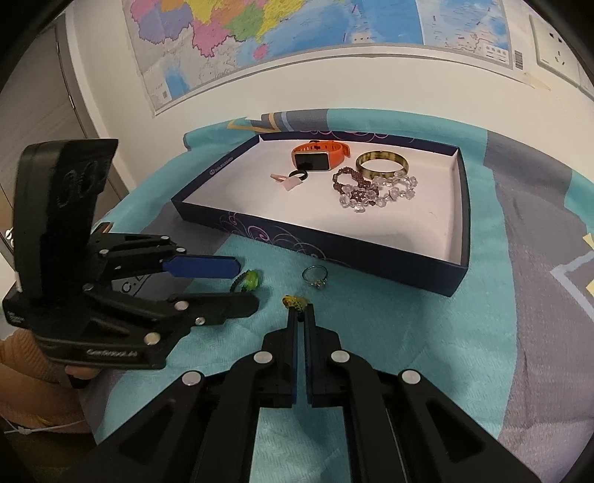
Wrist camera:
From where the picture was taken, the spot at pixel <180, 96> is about 44.4 cm away.
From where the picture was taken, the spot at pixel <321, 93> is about 31.0 cm away.
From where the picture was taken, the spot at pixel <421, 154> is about 22.5 cm away.
